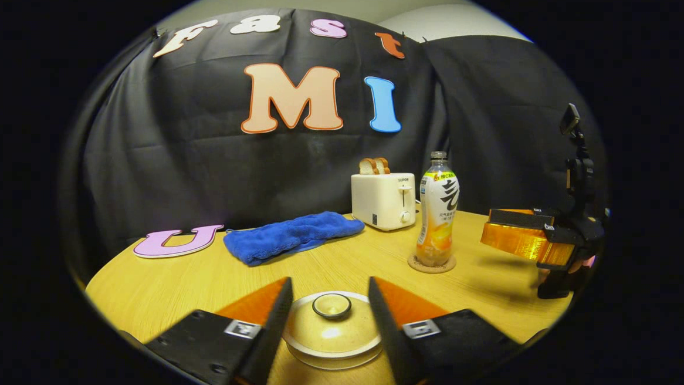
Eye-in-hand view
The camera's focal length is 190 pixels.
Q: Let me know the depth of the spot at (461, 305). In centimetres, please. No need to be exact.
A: 16 centimetres.
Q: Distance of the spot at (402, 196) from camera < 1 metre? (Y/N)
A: Y.
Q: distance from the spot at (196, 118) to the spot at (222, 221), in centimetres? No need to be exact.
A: 44 centimetres.
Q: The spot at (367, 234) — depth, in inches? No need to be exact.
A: 19 inches.
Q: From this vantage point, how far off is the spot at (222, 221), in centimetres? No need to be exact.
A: 57 centimetres.
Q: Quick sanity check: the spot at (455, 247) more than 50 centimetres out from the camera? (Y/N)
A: N.
